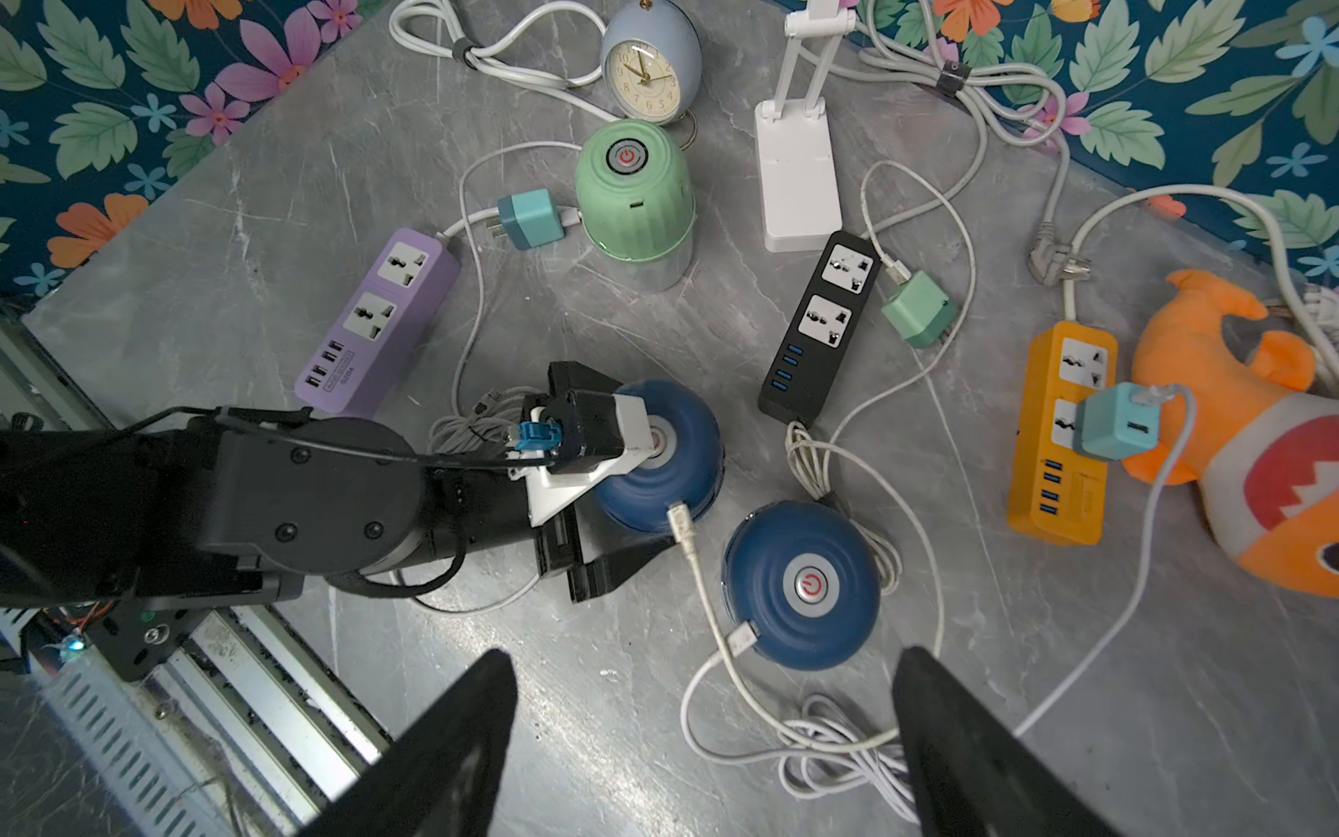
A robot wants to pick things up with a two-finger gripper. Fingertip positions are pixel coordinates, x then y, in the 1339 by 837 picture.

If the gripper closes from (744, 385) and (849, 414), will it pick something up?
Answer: No

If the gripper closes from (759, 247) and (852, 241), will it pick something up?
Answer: No

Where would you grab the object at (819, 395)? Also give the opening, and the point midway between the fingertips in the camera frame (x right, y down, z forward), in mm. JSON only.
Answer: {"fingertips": [[775, 326], [848, 375]], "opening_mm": 72, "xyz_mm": [102, -44, 396]}

